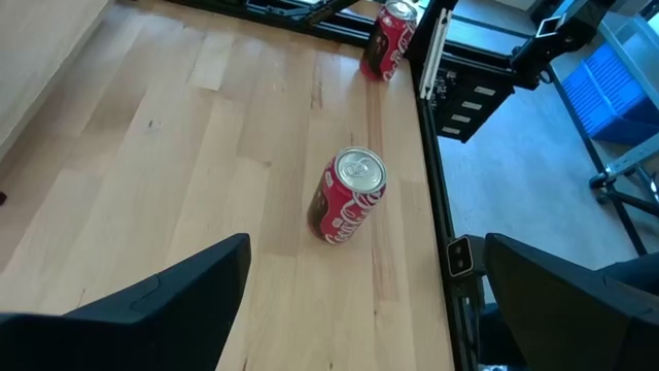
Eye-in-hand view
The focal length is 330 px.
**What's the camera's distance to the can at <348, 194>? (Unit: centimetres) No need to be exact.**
32 cm

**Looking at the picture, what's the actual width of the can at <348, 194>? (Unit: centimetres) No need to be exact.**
6 cm

